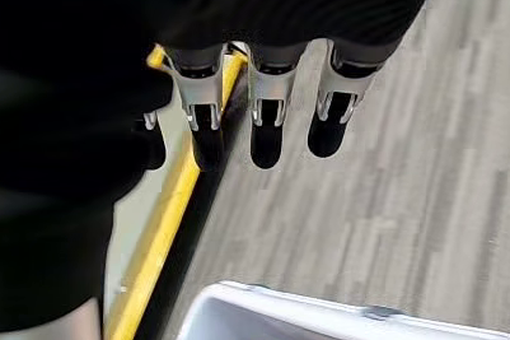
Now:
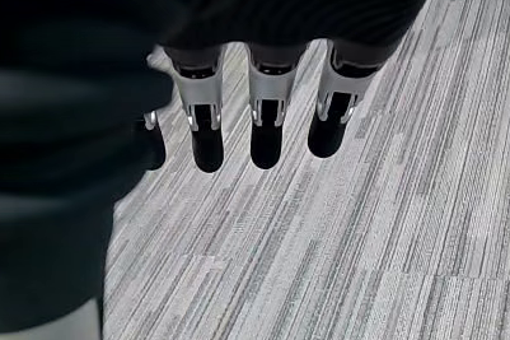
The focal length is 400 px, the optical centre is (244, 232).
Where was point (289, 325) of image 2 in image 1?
[495, 265]
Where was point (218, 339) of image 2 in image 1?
[411, 295]
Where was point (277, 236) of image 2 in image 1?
[450, 177]
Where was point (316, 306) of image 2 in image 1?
out of view
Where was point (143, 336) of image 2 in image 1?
hidden
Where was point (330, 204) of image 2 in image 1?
[507, 125]
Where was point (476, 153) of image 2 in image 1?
out of view
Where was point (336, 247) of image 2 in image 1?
out of view
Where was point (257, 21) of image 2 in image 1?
on the gripper
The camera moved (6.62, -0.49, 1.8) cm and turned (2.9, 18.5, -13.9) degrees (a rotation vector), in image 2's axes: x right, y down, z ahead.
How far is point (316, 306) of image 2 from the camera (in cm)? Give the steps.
Same point in image 1: out of view, so can't triangulate
Depth ~ 66.4 cm
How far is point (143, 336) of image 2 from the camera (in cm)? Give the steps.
Same point in image 1: hidden, so can't triangulate
Depth ~ 84.9 cm
